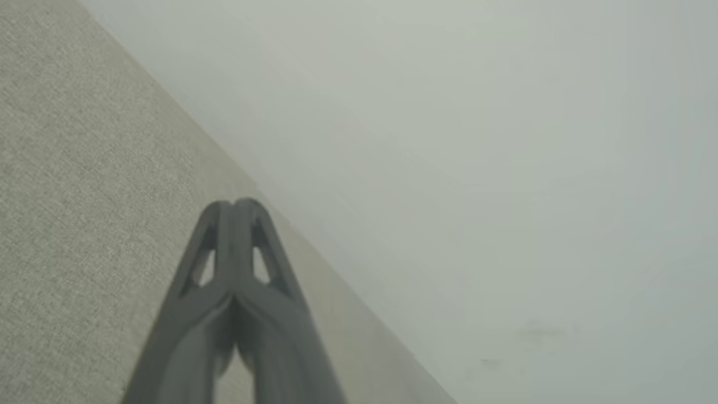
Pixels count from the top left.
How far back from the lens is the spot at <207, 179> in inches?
14.2 inches.

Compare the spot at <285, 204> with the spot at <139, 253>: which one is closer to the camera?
The spot at <139, 253>.

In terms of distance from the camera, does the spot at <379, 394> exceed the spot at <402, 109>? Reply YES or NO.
NO.

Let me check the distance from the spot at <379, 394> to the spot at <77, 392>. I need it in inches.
11.1 inches.

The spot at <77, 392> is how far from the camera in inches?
7.3 inches.

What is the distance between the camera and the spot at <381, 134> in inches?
25.6 inches.

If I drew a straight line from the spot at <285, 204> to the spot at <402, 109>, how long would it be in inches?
7.7 inches.

